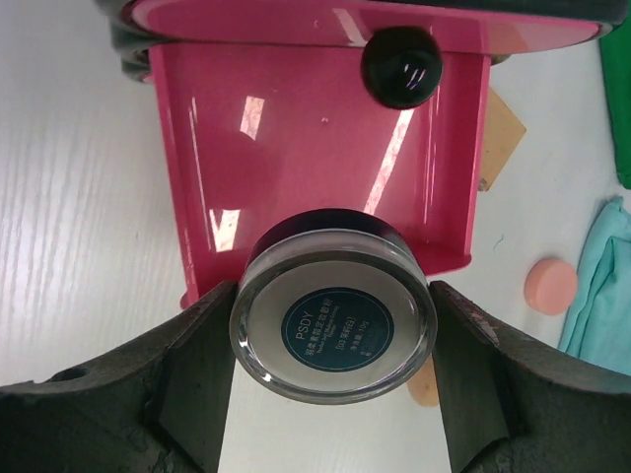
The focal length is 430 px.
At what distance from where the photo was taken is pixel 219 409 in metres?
0.115

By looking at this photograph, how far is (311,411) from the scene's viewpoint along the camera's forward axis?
34.6cm

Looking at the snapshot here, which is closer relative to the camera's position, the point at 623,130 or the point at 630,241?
the point at 623,130

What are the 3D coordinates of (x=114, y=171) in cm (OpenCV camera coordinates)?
(-12.2, -3.9, 26.7)

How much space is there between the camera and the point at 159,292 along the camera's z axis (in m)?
0.289

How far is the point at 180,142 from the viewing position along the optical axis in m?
0.198

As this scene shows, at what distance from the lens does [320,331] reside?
0.397 ft

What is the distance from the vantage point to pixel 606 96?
15.54 inches

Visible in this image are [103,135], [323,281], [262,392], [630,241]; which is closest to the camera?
[323,281]

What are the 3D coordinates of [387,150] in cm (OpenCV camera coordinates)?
(4.4, -5.2, 25.6)

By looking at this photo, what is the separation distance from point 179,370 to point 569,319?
0.453m

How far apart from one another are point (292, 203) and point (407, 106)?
0.108m

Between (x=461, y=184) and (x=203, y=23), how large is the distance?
0.580 ft

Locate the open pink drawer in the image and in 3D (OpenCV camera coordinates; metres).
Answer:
(311, 148), at (-0.002, -0.050, 0.241)

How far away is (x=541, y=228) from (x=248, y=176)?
30.2cm

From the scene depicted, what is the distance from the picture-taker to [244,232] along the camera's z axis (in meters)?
0.245

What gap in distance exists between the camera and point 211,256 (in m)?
0.242

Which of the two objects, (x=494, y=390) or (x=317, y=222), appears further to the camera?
(x=317, y=222)
